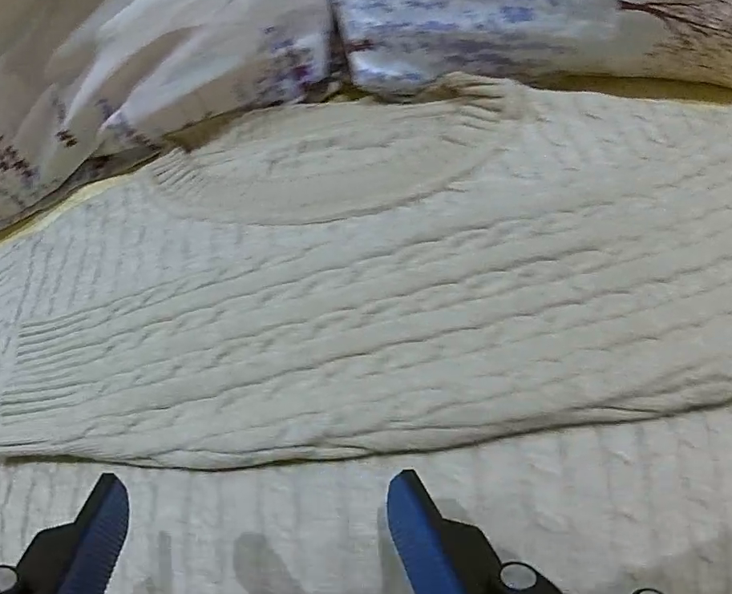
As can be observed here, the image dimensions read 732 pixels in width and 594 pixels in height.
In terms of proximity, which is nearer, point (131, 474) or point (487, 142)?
point (131, 474)

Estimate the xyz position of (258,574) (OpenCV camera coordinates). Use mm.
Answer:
(-30, 85, 132)

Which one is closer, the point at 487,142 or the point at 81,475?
the point at 81,475

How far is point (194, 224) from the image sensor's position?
9.52 inches

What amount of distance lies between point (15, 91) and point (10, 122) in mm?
23

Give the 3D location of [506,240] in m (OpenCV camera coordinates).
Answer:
(0.056, -0.023, 0.187)

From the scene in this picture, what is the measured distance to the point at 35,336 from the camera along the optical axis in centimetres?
23.1

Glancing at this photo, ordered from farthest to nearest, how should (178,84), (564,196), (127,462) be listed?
(178,84), (564,196), (127,462)

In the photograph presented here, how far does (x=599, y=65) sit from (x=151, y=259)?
26.2 cm

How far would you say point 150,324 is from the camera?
209 mm

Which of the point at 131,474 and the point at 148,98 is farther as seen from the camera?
the point at 148,98

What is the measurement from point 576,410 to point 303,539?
93 mm

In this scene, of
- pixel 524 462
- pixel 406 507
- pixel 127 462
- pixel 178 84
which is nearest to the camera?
pixel 406 507

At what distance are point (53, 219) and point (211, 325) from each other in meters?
0.20

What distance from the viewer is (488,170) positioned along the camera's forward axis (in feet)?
0.71

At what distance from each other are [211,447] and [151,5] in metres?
0.23

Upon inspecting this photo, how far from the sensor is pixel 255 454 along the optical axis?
15.2 cm

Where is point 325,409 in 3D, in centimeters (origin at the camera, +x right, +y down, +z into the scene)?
(-1.3, 3.6, 15.6)

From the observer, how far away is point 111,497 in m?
0.09

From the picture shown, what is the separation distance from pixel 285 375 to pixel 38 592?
0.12 meters

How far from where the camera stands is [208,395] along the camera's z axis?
0.566ft

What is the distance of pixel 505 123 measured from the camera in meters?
0.23

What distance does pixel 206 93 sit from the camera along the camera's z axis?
0.25 m
